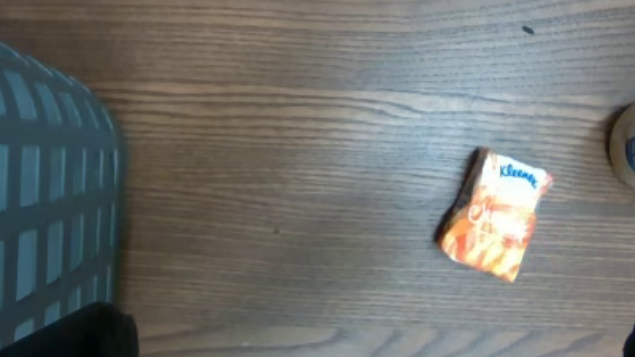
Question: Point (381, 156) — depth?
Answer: It's about 35.0 cm away.

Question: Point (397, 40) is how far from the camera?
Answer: The camera is 34.4 cm from point (397, 40).

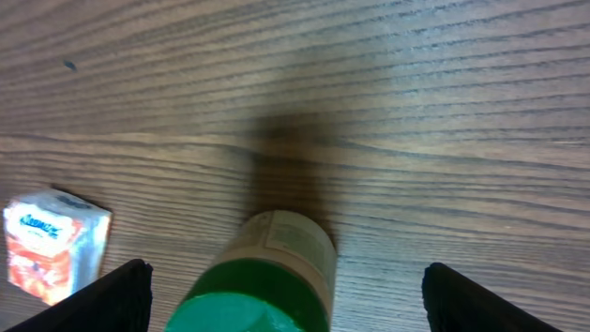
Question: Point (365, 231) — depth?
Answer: It's about 18.5 cm away.

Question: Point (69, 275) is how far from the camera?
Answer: The camera is 20.2 cm from point (69, 275).

